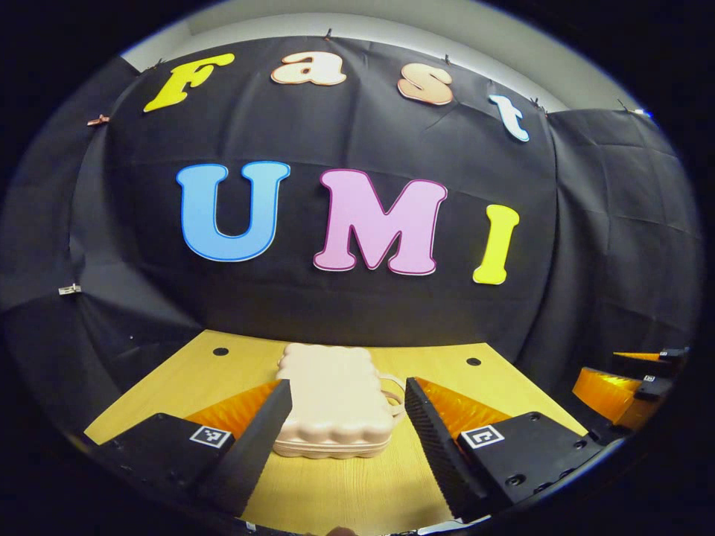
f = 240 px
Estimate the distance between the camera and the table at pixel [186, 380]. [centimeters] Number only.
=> 45.3
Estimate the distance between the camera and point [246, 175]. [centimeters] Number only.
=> 52.2
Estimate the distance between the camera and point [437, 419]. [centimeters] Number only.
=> 9.7
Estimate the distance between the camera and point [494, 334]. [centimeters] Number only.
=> 79.2
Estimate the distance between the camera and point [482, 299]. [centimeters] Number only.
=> 73.2
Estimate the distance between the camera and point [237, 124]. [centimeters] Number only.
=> 47.8
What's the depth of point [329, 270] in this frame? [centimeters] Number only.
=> 63.8
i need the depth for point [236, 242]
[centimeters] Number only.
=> 56.7
